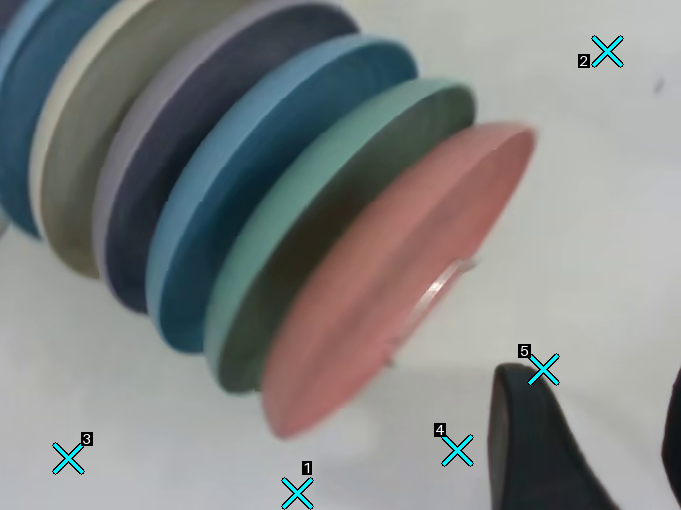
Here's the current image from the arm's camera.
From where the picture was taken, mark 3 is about 47 cm away.
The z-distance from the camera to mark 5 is 44 cm.
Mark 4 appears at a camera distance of 44 cm.
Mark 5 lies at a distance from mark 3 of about 34 cm.
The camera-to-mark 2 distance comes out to 44 cm.
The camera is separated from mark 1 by 45 cm.
